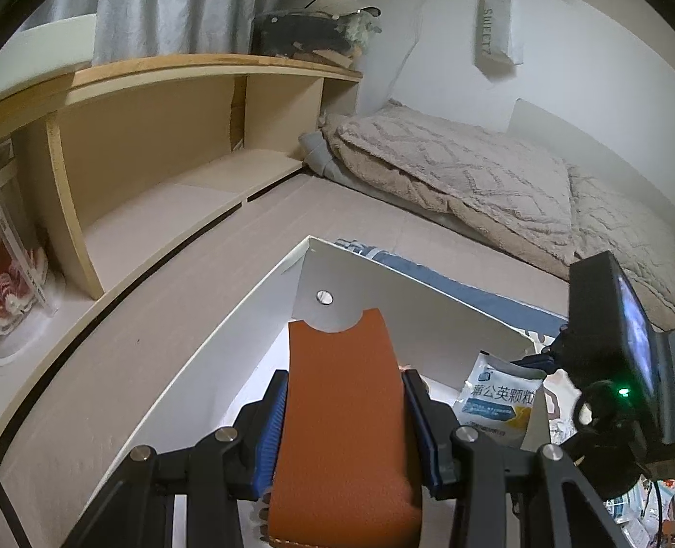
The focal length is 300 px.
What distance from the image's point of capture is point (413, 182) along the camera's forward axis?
2.256 feet

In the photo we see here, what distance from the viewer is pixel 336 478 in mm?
70

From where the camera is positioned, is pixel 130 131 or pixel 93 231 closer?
pixel 93 231

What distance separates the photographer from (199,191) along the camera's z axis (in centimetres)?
56.5

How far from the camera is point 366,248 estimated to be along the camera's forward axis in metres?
0.52

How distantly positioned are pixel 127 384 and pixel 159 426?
0.578 feet

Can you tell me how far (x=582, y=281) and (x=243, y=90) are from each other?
3.086ft

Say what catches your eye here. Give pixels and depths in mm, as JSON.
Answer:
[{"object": "orange leather case", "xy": [344, 426], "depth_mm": 87}, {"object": "sachet", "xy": [503, 397], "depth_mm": 195}, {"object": "white box", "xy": [231, 330], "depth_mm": 193}]

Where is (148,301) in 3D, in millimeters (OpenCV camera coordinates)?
(-257, 31, 345)

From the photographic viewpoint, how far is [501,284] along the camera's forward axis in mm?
544

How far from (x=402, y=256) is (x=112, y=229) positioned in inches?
21.62

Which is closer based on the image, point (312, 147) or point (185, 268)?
point (185, 268)

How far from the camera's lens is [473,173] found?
0.67 meters

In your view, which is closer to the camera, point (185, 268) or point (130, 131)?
point (185, 268)

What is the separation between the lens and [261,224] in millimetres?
535

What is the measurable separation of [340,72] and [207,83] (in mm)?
388

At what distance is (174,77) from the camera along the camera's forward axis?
287mm

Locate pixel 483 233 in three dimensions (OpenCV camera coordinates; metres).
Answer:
(0.356, -0.107, 0.666)
